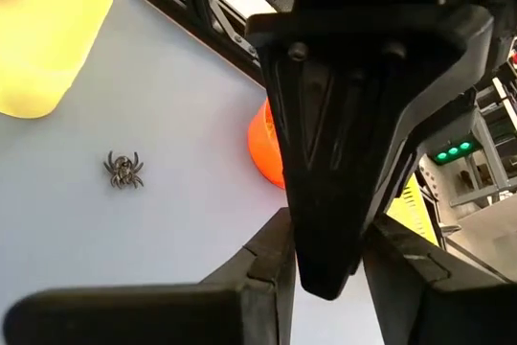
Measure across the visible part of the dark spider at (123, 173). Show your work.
Real span ~ 2.4 cm
Edges: (123, 156), (123, 186)
Span in pixels = 186 - 156 = 30 px
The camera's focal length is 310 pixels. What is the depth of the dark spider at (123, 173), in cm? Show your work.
Depth = focal length * real span / span in pixels = 310 * 2.4 / 30 = 24.8 cm
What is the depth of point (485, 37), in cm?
6.2
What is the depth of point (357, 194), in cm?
8.1
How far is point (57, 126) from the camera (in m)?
0.225
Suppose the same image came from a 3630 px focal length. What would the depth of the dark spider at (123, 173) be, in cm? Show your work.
Depth = focal length * real span / span in pixels = 3630 * 2.4 / 30 = 290.4 cm
